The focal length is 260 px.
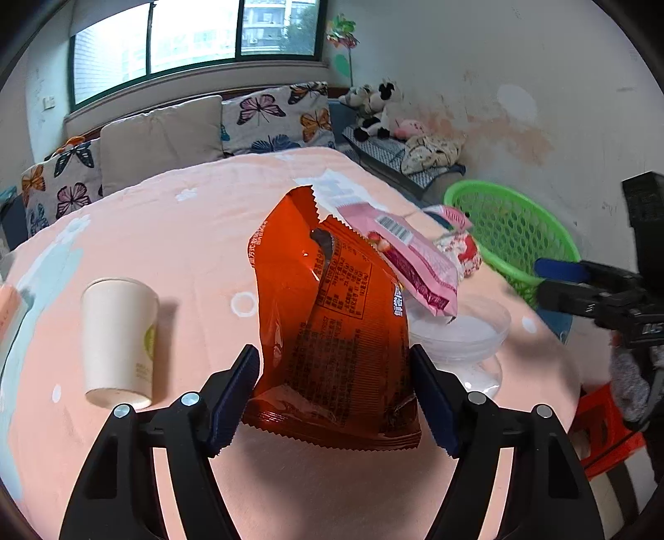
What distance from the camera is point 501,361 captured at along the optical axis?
190 mm

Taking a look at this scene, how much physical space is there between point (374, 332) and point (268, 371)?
0.046 metres

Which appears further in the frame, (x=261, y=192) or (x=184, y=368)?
(x=261, y=192)

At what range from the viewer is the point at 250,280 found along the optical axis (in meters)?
0.236

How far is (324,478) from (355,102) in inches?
60.43

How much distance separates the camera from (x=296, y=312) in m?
0.097

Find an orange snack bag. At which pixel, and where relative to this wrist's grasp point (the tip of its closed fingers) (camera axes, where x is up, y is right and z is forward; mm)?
(332,332), offset (15, 1, -32)

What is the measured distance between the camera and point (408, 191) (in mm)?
1096

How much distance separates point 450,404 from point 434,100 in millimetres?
1383

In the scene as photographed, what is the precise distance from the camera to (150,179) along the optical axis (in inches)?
15.91

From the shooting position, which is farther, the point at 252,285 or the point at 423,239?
the point at 252,285

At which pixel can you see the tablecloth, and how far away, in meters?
(187,233), 0.283 meters

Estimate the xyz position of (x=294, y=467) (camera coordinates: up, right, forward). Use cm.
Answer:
(-11.5, -2.3, 12.7)

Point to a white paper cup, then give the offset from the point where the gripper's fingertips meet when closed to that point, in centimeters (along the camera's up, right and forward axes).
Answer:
[118,341], offset (-0.3, -13.8, -1.0)

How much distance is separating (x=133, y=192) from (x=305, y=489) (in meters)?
0.543

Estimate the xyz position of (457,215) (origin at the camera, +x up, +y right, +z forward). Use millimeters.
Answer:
(67, 127, 228)

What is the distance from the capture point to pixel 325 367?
95 mm

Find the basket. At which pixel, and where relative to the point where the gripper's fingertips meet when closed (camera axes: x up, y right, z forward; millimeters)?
(519, 229), offset (146, 392, 287)

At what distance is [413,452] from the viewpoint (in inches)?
5.42

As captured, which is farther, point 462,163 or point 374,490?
point 462,163

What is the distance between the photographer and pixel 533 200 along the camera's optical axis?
742 millimetres
